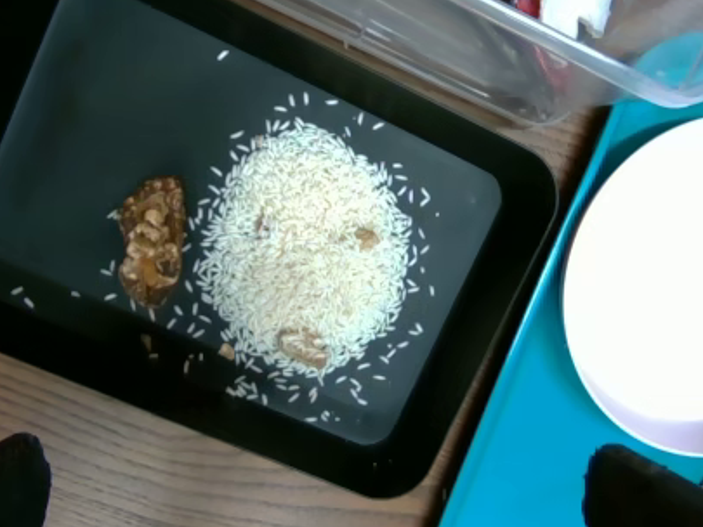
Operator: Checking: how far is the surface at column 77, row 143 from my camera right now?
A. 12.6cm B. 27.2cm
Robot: B
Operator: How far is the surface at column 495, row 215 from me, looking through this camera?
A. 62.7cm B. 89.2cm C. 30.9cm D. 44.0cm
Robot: C
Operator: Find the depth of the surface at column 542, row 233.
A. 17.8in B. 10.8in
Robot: B
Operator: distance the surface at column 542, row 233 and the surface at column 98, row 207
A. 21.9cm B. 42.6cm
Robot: A
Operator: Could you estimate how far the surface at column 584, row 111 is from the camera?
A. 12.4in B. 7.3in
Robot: A
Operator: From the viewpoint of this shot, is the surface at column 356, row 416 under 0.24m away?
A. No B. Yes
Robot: A
